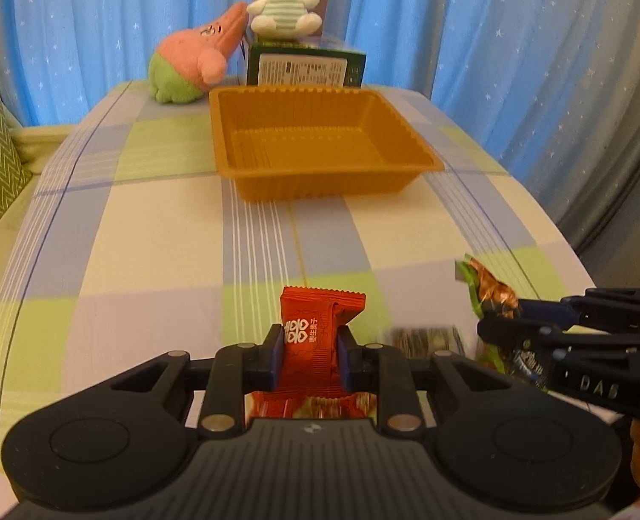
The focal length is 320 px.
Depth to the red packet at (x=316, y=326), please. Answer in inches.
5.7 inches, roughly.
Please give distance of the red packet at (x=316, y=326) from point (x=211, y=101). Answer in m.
0.355 metres or so.
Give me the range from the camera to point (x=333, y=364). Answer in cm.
It's about 13.2 centimetres away.
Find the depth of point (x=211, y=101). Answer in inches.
About 14.3 inches.
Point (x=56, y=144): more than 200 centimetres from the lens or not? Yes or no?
no
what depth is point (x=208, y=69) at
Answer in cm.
Depth: 43.2 centimetres.
